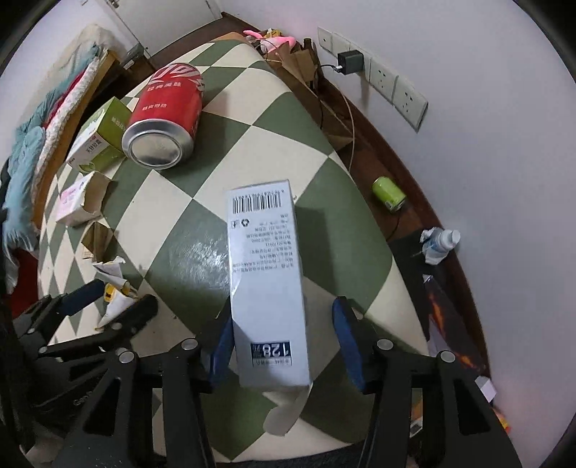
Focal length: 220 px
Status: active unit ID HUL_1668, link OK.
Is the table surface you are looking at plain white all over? No, it's checkered.
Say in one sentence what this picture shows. It shows a black gripper over a checkered table, with a pale, button-covered object between its fingers and a red can and small boxes further back.
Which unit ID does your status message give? HUL_1668
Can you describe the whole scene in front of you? A black gripper reaches over a table with a dark green and cream checkered surface, where a pale object with black keys or buttons lies between its fingers. A red can, some small boxes and other bits sit further along the table. To the right there is a plain wall with a row of white sockets and a few items lying in the gap beside the table.
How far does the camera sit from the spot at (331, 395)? 11.2 cm
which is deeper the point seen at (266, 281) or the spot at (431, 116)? the spot at (431, 116)
